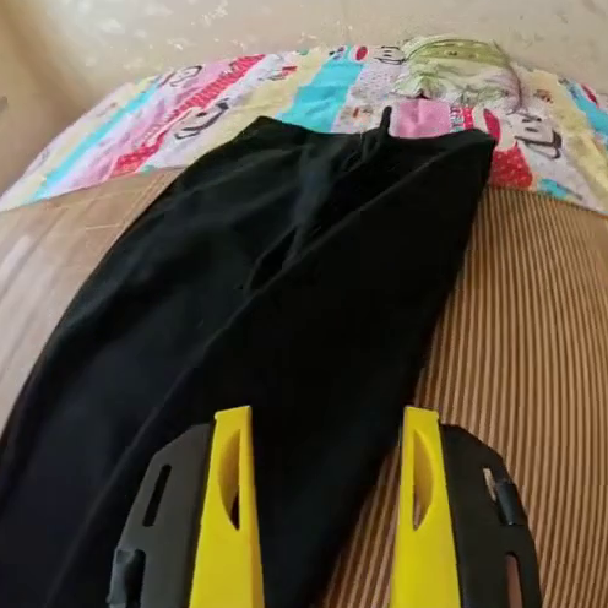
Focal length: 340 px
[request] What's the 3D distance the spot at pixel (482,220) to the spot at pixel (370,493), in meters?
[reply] Looks like 0.349 m.
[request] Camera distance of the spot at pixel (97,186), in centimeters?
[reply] 66.1 cm, roughly.
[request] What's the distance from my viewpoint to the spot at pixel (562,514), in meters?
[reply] The spot at pixel (562,514) sits about 0.184 m away.
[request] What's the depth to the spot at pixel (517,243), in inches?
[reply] It's roughly 14.6 in from the lens.
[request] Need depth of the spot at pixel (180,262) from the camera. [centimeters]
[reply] That's 38.6 cm.
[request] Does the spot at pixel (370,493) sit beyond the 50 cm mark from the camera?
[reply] no
